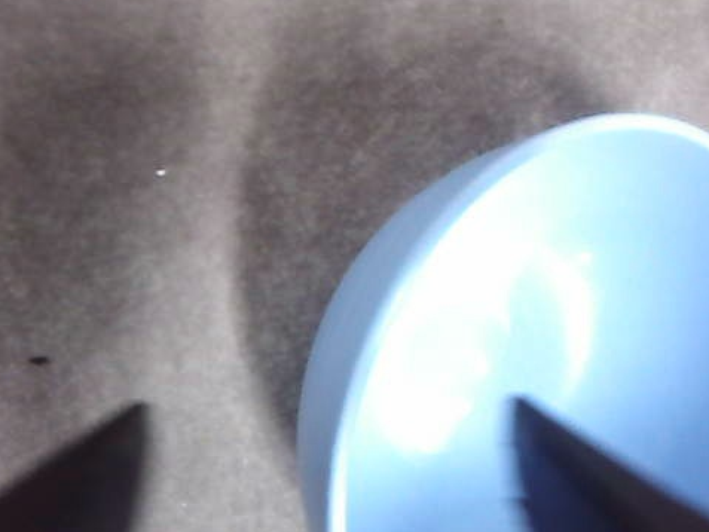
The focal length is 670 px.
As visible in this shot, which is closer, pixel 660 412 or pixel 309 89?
pixel 309 89

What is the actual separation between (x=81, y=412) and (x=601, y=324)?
141 millimetres

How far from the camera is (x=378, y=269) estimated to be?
0.412 ft

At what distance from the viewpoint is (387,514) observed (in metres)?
0.169

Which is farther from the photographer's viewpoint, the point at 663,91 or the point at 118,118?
the point at 663,91

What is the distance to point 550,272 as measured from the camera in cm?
19.1

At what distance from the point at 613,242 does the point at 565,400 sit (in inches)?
1.91

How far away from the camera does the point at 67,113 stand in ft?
0.451

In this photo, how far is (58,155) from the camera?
13.8 cm

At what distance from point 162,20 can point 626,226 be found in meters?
0.125

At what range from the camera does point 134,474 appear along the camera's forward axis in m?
0.115

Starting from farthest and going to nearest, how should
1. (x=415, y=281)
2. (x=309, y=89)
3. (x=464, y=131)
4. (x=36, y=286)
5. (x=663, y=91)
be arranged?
(x=663, y=91) → (x=464, y=131) → (x=309, y=89) → (x=36, y=286) → (x=415, y=281)

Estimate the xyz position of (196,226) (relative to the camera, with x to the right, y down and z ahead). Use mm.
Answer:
(-36, -9, 152)

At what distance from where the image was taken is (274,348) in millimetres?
165

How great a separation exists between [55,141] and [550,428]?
109 millimetres

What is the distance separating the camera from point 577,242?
186mm

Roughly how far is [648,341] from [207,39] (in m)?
0.145

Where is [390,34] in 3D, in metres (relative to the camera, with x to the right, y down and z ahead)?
(0.009, -0.058, 0.170)

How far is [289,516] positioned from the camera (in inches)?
6.75

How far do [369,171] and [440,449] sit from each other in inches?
3.03

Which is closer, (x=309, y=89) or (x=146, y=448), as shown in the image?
(x=146, y=448)

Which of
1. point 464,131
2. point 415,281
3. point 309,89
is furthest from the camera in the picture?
point 464,131

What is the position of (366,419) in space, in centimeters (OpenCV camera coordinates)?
(0.3, 3.9, 17.1)
